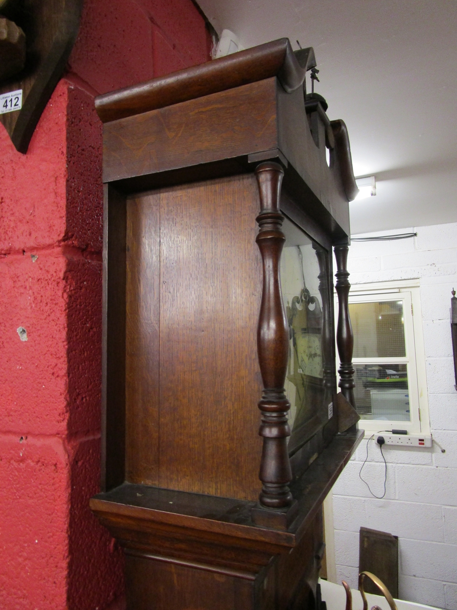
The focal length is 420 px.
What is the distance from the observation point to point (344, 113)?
5.27 feet

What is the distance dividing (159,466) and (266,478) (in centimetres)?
20

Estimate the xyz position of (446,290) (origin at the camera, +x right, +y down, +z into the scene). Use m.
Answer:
(1.68, -0.11, 3.22)

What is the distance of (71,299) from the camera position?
0.67 m

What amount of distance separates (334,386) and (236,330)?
0.47 metres

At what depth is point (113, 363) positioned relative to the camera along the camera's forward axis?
0.64 m

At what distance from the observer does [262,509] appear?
503mm

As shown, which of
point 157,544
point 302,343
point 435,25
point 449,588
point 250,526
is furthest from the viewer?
point 449,588

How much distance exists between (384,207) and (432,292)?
37.1 inches

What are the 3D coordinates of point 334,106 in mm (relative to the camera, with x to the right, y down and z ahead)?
(396, -737, 1558)

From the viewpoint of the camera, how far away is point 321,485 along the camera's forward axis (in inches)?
25.0

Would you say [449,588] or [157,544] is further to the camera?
[449,588]

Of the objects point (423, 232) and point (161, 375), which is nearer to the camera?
point (161, 375)

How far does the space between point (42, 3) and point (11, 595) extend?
0.93m

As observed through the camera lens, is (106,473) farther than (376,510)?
No

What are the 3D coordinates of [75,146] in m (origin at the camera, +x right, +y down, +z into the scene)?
(-0.25, -0.26, 0.70)

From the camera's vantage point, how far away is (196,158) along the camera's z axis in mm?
581

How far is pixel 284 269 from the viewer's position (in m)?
0.68

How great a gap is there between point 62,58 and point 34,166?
0.56 feet

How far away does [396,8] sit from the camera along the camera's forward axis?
1.06 meters

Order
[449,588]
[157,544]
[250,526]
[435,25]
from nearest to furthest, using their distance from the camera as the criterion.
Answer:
1. [250,526]
2. [157,544]
3. [435,25]
4. [449,588]

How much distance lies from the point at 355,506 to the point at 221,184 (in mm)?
3383

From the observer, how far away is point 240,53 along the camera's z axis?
0.54 m
